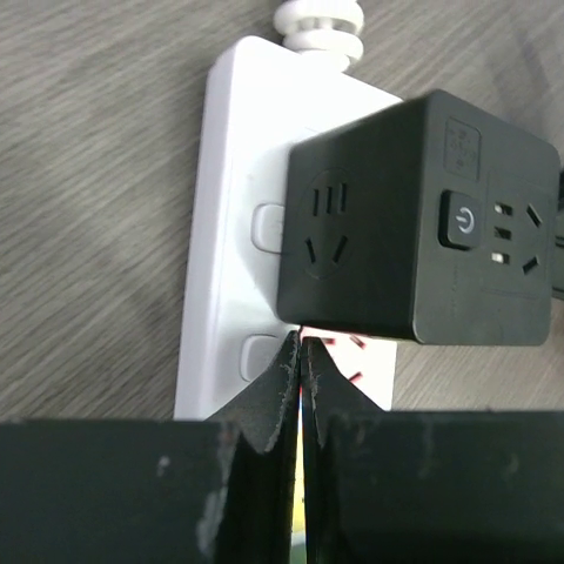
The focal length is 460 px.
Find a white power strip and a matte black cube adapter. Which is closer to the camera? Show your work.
White power strip: pixel (270, 99), depth: about 14.5 cm
Matte black cube adapter: pixel (422, 205), depth: about 10.3 cm
Comparison: 10.3 < 14.5
Answer: matte black cube adapter
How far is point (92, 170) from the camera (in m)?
0.146
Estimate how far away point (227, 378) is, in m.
0.140
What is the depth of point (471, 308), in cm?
11.2
